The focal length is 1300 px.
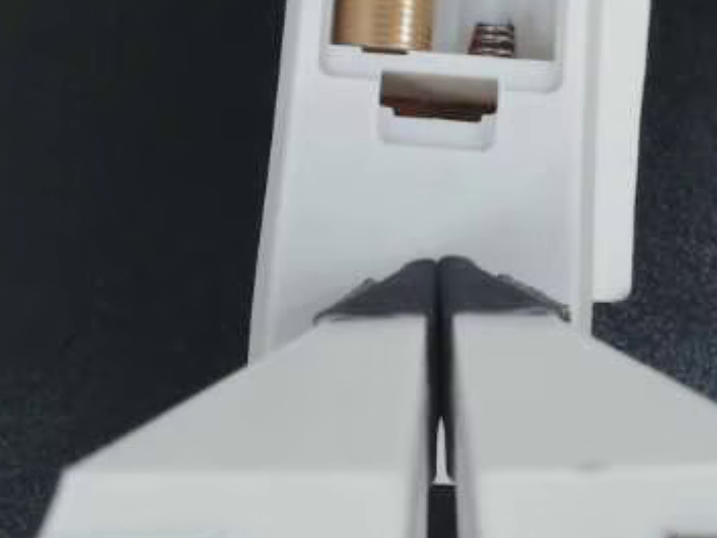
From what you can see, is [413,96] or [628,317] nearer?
[413,96]

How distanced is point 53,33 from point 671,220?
0.099 metres

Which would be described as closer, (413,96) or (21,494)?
(413,96)

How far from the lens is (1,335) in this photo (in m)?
0.199

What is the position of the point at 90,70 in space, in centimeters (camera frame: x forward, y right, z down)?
(20.2, -4.1, -3.1)

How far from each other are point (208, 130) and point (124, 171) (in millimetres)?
14

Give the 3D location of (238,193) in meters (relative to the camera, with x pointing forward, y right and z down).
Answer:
(0.199, -0.018, -0.011)

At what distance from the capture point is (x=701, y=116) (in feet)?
0.648

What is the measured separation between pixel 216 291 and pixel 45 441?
33 millimetres

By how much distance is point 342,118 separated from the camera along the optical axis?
0.159 meters

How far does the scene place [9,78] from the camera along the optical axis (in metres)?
0.203

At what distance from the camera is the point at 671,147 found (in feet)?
0.647

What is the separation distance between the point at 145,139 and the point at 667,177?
8.0 cm

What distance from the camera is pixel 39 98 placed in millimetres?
202

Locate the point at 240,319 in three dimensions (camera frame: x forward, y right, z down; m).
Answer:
(0.197, -0.018, 0.008)

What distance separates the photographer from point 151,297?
7.79 inches

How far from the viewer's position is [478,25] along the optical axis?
0.183m

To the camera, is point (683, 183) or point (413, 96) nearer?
point (413, 96)

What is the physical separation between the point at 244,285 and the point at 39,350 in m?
0.032

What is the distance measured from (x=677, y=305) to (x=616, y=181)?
0.021 m

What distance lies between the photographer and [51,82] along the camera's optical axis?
0.202 m
